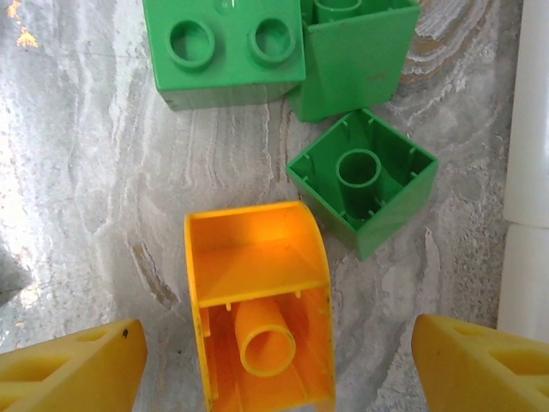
Alignment to the overturned orange lego at pixel column 258, row 292, two components please: lateral and vertical. (Unit: inches) Left by 0.2 inches, up by 0.9 inches.
Looking at this photo, what's the depth of the overturned orange lego at pixel column 258, row 292? (Unit: inches) 2.9 inches.
